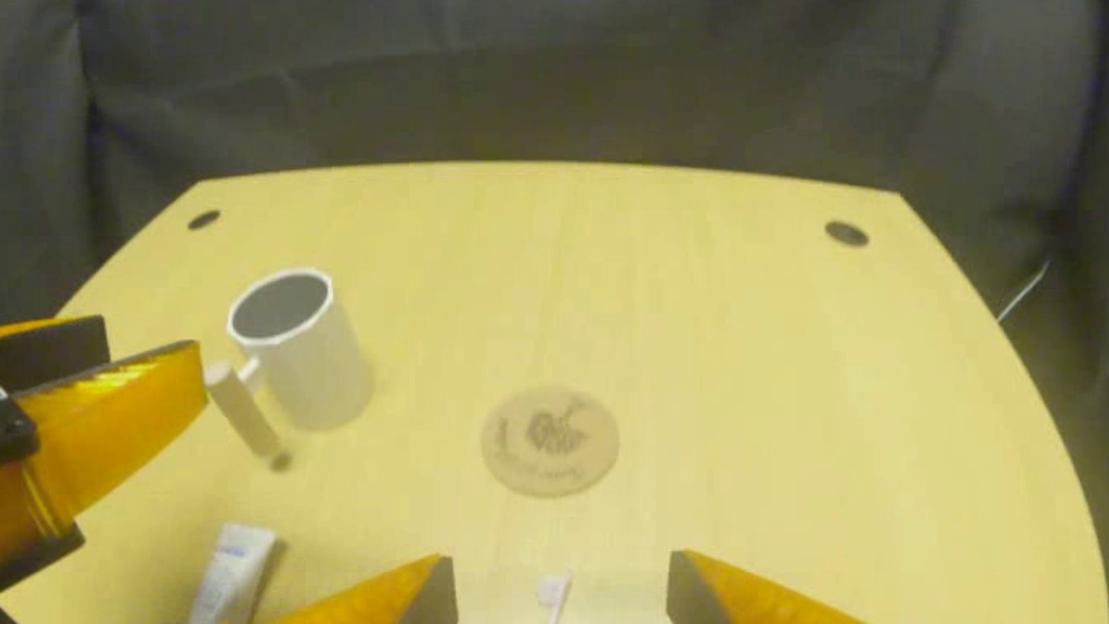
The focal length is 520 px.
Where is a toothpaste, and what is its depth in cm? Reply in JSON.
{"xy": [222, 607], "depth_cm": 21.1}
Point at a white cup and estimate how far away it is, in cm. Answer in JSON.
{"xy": [274, 307], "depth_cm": 31.9}
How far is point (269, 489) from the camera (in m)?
0.302
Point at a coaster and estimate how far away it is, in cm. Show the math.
Pixel: (553, 437)
Edge pixels: (480, 441), (618, 441)
Size in pixels = 618 - 480 = 138 px
Physical size ~ 9.0 cm
Distance from the camera = focal length * physical size / size in pixels = 520 * 9.0 / 138 = 33.9 cm
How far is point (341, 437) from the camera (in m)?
0.339
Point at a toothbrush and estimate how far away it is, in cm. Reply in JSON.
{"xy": [553, 587], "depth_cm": 25.7}
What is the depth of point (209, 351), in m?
0.407
